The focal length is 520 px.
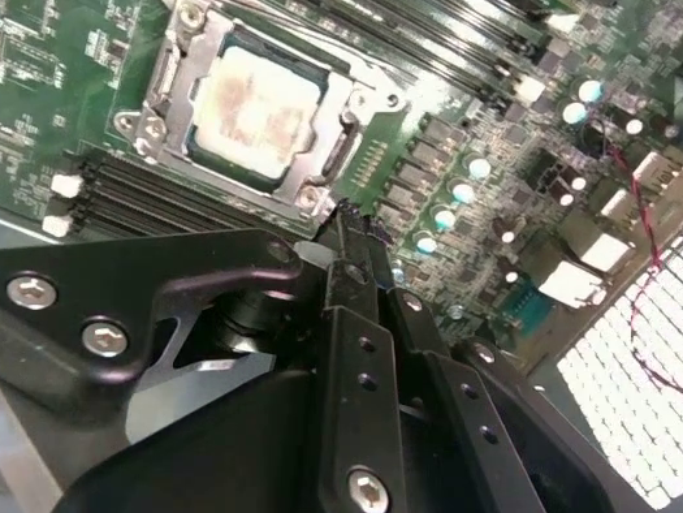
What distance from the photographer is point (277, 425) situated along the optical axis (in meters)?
0.07

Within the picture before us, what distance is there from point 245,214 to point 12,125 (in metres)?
0.10

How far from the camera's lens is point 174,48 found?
190mm

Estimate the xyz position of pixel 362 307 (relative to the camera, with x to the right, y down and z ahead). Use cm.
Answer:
(0.4, 1.1, 10.9)

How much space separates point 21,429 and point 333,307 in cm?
5.5

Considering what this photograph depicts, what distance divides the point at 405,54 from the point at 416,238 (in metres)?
0.08

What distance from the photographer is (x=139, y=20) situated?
7.44 inches

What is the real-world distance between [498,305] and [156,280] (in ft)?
0.69

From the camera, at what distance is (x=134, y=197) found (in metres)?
0.22

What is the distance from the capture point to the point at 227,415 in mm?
72

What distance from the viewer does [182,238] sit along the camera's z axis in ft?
0.32

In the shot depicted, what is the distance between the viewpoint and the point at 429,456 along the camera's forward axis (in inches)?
3.27

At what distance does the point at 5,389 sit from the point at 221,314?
45 millimetres

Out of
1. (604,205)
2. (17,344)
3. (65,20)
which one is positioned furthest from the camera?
(604,205)

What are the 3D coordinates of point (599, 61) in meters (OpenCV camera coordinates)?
(0.099, -0.075, 0.204)

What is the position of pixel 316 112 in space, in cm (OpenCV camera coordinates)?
(-1.0, -5.6, 20.3)

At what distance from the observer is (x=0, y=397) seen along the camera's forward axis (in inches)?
2.54

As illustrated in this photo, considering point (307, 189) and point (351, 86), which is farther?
point (307, 189)

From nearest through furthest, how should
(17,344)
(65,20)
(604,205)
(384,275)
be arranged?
1. (17,344)
2. (384,275)
3. (65,20)
4. (604,205)

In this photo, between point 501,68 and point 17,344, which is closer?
point 17,344

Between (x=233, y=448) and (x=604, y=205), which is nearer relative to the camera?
(x=233, y=448)

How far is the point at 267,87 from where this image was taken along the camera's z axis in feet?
0.64

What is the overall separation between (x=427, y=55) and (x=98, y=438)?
0.588 feet
